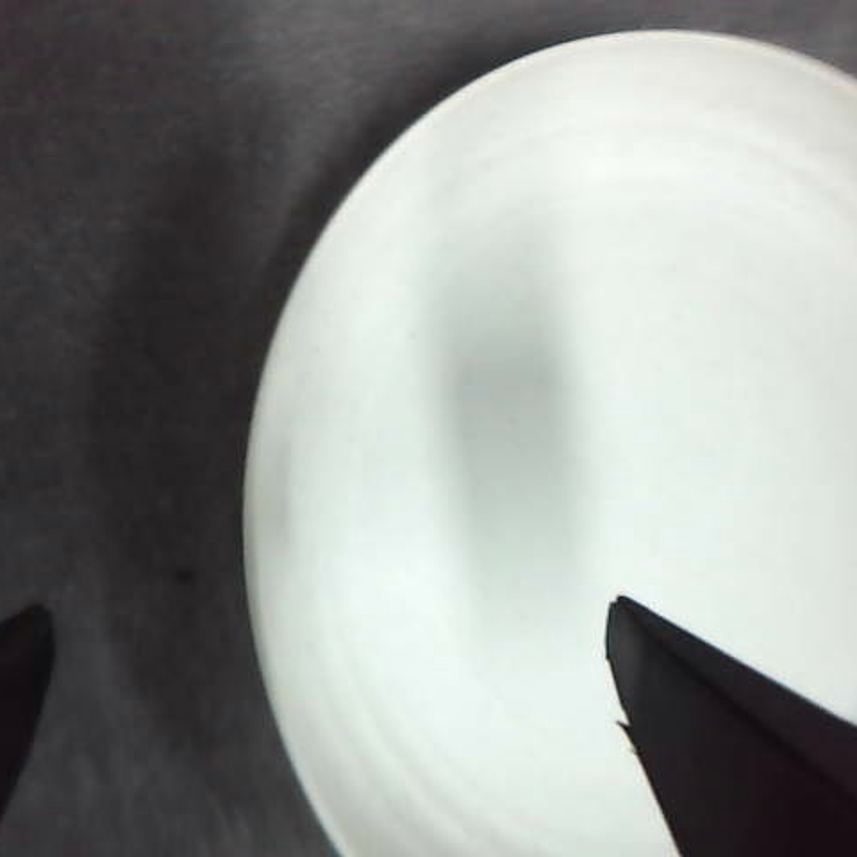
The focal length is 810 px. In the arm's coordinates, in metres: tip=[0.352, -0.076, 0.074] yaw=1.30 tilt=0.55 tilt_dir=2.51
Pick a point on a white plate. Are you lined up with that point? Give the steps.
White plate: pixel (588, 447)
Going straight down, the gripper lands at: (301, 608)
Offset right in the picture ≈ 0.071 m
Offset up in the picture ≈ 0.034 m
Picture right, in the arm's axes = (cos(yaw), sin(yaw)) = (cos(1.30), sin(1.30)) = (0.267, 0.964)
Picture up, in the arm's axes = (-sin(yaw), cos(yaw)) = (-0.964, 0.267)
Move = offset right × picture right + offset up × picture up = 0.071 × (0.267, 0.964) + 0.034 × (-0.964, 0.267) = (-0.014, 0.078) m
Target = tip + move = (0.352, -0.076) + (-0.014, 0.078) = (0.338, 0.002) m
Length of the move = √((-0.014)² + 0.078²) = 0.079 m
Lined up (within 0.02 m)? 0.079 ≥ 0.02, so no
